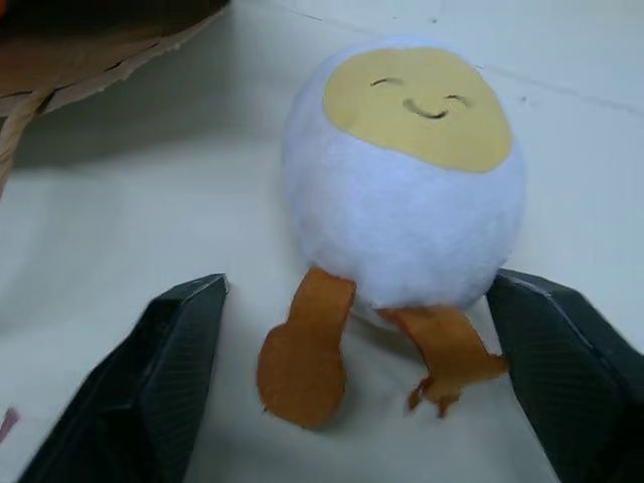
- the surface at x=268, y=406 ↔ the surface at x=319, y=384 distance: 1.2 cm
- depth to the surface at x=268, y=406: 8.2 cm
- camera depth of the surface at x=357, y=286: 8.7 cm
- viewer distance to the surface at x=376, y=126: 9.2 cm
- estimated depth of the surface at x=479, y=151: 9.2 cm
